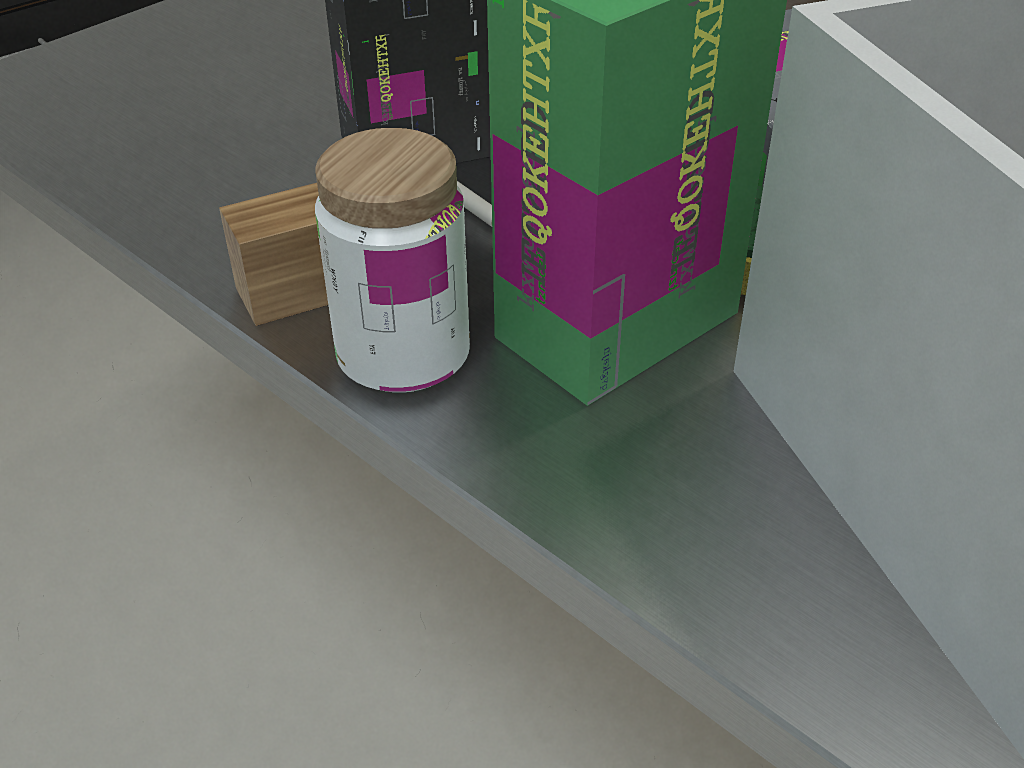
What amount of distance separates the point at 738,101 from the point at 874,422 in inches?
5.49

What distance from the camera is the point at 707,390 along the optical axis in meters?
0.505

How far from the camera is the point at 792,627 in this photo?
41.0cm

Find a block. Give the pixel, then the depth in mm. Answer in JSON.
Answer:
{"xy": [276, 253], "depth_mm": 521}

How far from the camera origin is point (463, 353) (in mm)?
507

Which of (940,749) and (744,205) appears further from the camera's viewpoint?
(744,205)

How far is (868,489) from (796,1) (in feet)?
1.631

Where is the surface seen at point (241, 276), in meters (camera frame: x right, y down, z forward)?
(-0.126, -0.050, 0.533)

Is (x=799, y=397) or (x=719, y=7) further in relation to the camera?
(x=799, y=397)

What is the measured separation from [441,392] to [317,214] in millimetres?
97

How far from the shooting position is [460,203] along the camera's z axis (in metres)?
0.465

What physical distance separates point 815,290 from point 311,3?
517 millimetres

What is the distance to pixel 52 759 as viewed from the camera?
1.063 meters

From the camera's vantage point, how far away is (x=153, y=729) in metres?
1.085

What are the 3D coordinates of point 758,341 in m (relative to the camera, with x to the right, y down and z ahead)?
(0.104, -0.018, 0.484)

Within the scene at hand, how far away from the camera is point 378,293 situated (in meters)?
0.461

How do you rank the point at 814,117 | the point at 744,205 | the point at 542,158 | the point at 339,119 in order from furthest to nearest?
1. the point at 339,119
2. the point at 744,205
3. the point at 542,158
4. the point at 814,117

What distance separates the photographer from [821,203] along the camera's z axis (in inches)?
16.21
